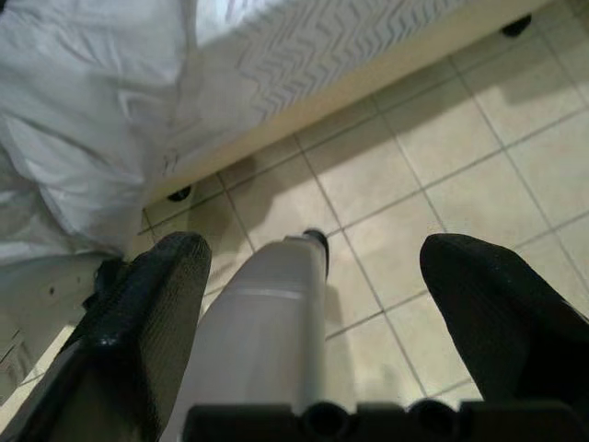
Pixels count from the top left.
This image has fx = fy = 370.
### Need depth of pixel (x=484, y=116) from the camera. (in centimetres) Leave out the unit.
73.8

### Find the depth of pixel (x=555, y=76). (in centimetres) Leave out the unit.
73.3

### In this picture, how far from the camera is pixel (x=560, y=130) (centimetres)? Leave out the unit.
72.4

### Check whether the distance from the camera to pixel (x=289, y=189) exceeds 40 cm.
Yes.

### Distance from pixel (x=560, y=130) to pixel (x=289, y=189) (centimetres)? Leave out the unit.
54.8

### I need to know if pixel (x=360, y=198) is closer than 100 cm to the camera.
Yes.

